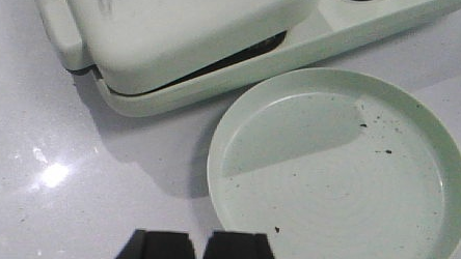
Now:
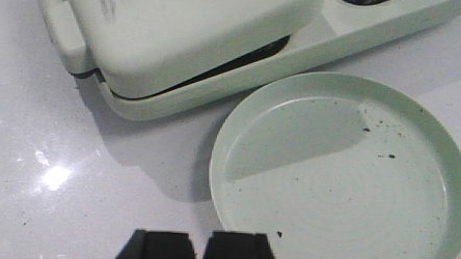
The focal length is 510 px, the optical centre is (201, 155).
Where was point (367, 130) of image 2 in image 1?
[364, 125]
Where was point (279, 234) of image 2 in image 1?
[277, 230]
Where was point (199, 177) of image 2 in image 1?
[197, 173]
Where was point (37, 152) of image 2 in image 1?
[35, 149]
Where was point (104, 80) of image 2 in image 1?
[101, 76]
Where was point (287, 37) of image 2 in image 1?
[284, 33]
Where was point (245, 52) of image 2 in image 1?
[242, 48]
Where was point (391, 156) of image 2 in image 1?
[388, 152]
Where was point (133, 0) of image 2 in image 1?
out of view
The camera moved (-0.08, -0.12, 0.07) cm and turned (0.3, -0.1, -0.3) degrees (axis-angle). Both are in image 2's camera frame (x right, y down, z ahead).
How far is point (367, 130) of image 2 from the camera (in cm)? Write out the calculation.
Match in image 1: (364, 125)
Lens distortion: small
With the camera's turn undone = (364, 125) rotated by (-0.3, 0.1, 0.3) degrees = (365, 129)
Parallax in x = 365 - 367 = -2 px, too small to triangulate
Estimated depth ~ 41.3 cm
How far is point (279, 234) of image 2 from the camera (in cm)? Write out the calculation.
Match in image 1: (277, 230)
Lens distortion: small
With the camera's turn undone = (277, 230) rotated by (-0.3, 0.1, 0.3) degrees = (278, 233)
Parallax in x = 278 - 279 = -1 px, too small to triangulate
Estimated depth ~ 37.1 cm
